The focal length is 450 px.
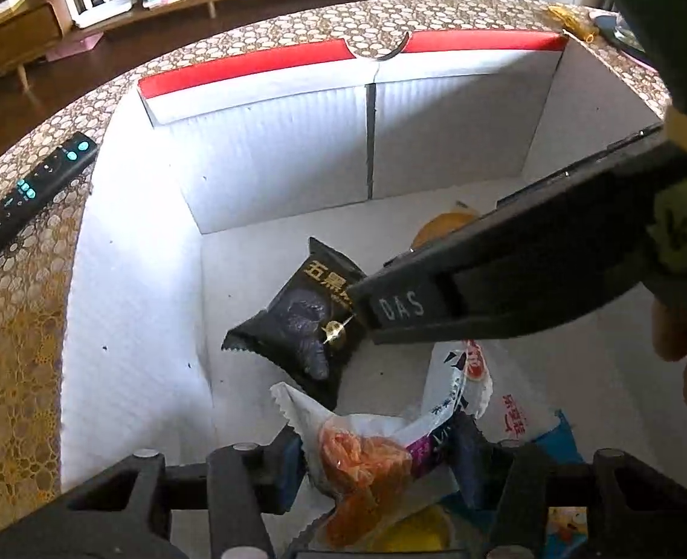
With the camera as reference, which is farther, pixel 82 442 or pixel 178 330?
pixel 178 330

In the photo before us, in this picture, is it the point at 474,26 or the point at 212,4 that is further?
the point at 212,4

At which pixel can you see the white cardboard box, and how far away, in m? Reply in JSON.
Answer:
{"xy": [136, 300], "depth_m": 0.139}

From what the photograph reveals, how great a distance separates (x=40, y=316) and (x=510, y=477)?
25.8cm

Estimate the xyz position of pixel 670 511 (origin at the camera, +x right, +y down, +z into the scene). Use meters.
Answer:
(0.056, 0.039, 0.055)

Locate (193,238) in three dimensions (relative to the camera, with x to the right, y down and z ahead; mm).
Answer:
(-78, -22, 226)

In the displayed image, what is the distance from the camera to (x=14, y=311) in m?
0.23

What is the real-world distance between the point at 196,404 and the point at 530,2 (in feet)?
1.77

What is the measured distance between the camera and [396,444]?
0.12 m

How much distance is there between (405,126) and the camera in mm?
211

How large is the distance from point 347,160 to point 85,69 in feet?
5.17

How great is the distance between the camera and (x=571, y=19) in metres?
0.41

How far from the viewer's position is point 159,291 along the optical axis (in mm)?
165

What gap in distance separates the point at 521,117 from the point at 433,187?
6.5 cm

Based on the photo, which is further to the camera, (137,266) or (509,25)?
(509,25)

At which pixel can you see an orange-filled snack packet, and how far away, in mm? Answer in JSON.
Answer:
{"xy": [365, 458], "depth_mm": 112}

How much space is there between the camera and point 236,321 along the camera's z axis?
0.21m

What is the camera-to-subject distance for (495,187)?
0.835 feet

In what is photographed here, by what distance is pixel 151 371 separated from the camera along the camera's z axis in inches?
5.44
